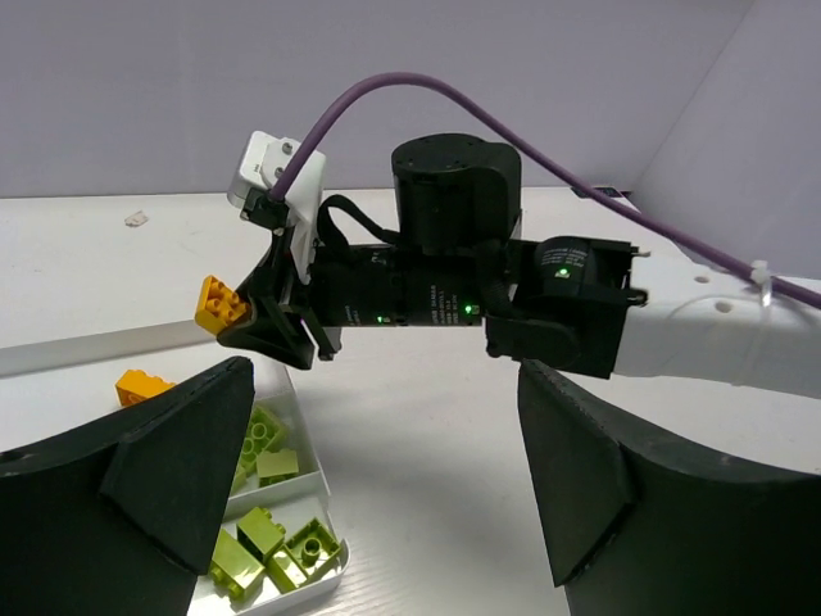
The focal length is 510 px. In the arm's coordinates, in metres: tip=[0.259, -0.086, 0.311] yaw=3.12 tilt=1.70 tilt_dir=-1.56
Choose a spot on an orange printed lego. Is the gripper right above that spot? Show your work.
Orange printed lego: pixel (135, 385)
Going straight down, the gripper lands: below the image
Offset right in the image ≈ -0.164 m
Offset up in the image ≈ 0.167 m
Image right, in the arm's axes = (cos(yaw), sin(yaw)) = (cos(3.12), sin(3.12)) = (-1.000, 0.022)
Image up, in the arm's axes = (-sin(yaw), cos(yaw)) = (-0.022, -1.000)
Move = offset right × image right + offset up × image up = -0.164 × (-1.000, 0.022) + 0.167 × (-0.022, -1.000) = (0.160, -0.171) m
Goal = tip + move = (0.259, -0.086) + (0.160, -0.171) = (0.419, -0.257) m
Length of the move = √(0.160² + (-0.171)²) = 0.234 m
Lined up (within 0.02 m)? 0.234 ≥ 0.02, so no
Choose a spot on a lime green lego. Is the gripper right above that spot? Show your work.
Lime green lego: pixel (235, 570)
Going straight down, the gripper lands: below the image
Offset right in the image ≈ -0.048 m
Offset up in the image ≈ 0.031 m
Image right, in the arm's axes = (cos(yaw), sin(yaw)) = (cos(3.12), sin(3.12)) = (-1.000, 0.022)
Image up, in the arm's axes = (-sin(yaw), cos(yaw)) = (-0.022, -1.000)
Move = offset right × image right + offset up × image up = -0.048 × (-1.000, 0.022) + 0.031 × (-0.022, -1.000) = (0.047, -0.032) m
Goal = tip + move = (0.259, -0.086) + (0.047, -0.032) = (0.306, -0.118) m
Length of the move = √(0.047² + (-0.032)²) = 0.057 m
Lined up (within 0.02 m)? 0.057 ≥ 0.02, so no
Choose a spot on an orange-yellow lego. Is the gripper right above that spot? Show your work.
Orange-yellow lego: pixel (221, 307)
Going straight down, the gripper lands: below the image
Offset right in the image ≈ -0.093 m
Offset up in the image ≈ 0.168 m
Image right, in the arm's axes = (cos(yaw), sin(yaw)) = (cos(3.12), sin(3.12)) = (-1.000, 0.022)
Image up, in the arm's axes = (-sin(yaw), cos(yaw)) = (-0.022, -1.000)
Move = offset right × image right + offset up × image up = -0.093 × (-1.000, 0.022) + 0.168 × (-0.022, -1.000) = (0.089, -0.170) m
Goal = tip + move = (0.259, -0.086) + (0.089, -0.170) = (0.348, -0.256) m
Length of the move = √(0.089² + (-0.170)²) = 0.192 m
Lined up (within 0.02 m)? 0.192 ≥ 0.02, so no
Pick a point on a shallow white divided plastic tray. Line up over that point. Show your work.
Shallow white divided plastic tray: pixel (75, 394)
Going straight down, the gripper lands: below the image
Offset right in the image ≈ -0.220 m
Offset up in the image ≈ 0.169 m
Image right, in the arm's axes = (cos(yaw), sin(yaw)) = (cos(3.12), sin(3.12)) = (-1.000, 0.022)
Image up, in the arm's axes = (-sin(yaw), cos(yaw)) = (-0.022, -1.000)
Move = offset right × image right + offset up × image up = -0.220 × (-1.000, 0.022) + 0.169 × (-0.022, -1.000) = (0.216, -0.174) m
Goal = tip + move = (0.259, -0.086) + (0.216, -0.174) = (0.475, -0.260) m
Length of the move = √(0.216² + (-0.174)²) = 0.277 m
Already lined up (within 0.02 m)? 0.277 ≥ 0.02, so no
